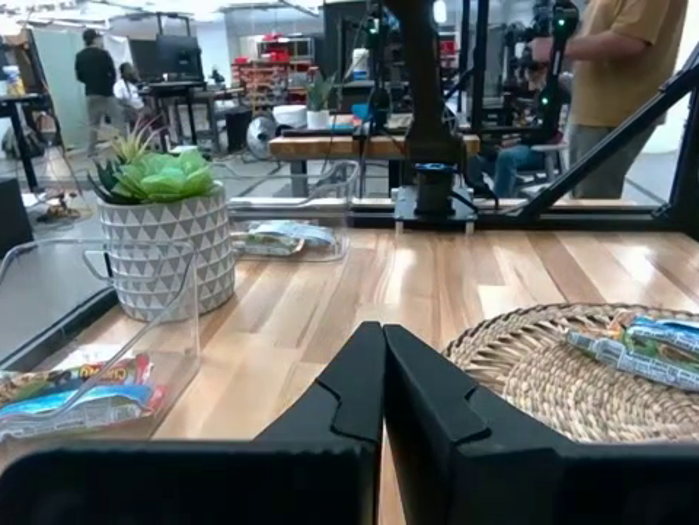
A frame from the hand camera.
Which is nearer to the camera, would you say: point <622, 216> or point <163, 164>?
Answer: Weighing point <622, 216> against point <163, 164> for camera distance, the nearer is point <163, 164>.
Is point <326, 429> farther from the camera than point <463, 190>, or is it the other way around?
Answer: Ranking point <326, 429> and point <463, 190> by depth, the farther comes out as point <463, 190>.
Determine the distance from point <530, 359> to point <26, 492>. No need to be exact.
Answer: The vector from point <530, 359> to point <26, 492> has a length of 417 mm.
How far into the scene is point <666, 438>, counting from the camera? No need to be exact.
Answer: The z-distance from the camera to point <666, 438> is 313 mm.
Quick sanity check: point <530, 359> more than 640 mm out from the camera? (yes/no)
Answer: no
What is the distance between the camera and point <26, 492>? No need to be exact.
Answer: Seen from the camera, point <26, 492> lies at a depth of 34 mm.
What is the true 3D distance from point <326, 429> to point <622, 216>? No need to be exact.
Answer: In the real scene, point <326, 429> and point <622, 216> are separated by 794 mm, point to point.
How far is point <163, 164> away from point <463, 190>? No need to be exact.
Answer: Straight-line distance, point <163, 164> to point <463, 190>: 528 mm.
